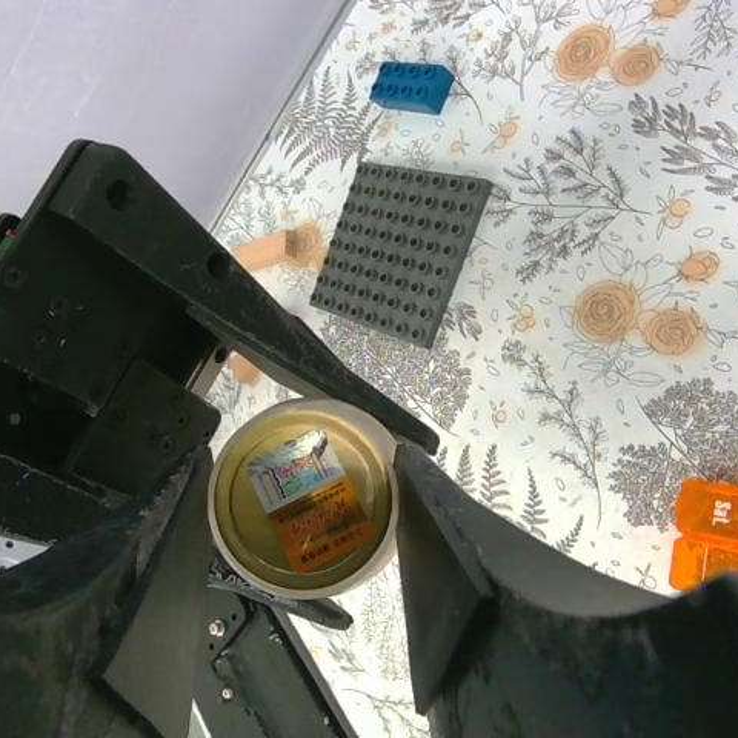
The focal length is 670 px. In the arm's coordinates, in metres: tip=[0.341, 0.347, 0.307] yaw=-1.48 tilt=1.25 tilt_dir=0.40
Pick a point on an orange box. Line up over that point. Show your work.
Orange box: at (724, 514)
Going straight down, the gripper lands at: (304, 458)
Error right in the image ≈ 0.027 m
Error up in the image ≈ -0.004 m
Image right, in the arm's axes = (cos(yaw), sin(yaw)) = (cos(-1.48), sin(-1.48)) = (0.091, -0.996)
Image up, in the arm's axes = (-sin(yaw), cos(yaw)) = (0.996, 0.091)
Move = error right × image right + error up × image up = 0.027 × (0.091, -0.996) + (-0.004) × (0.996, 0.091) = (-0.002, -0.027) m
New position = tip + move = (0.341, 0.347) + (-0.002, -0.027) = (0.339, 0.320) m
Distance to move = √((-0.002)² + (-0.027)²) = 0.027 m
Lined up to begin with (within 0.02 m)? 0.027 ≥ 0.02, so no
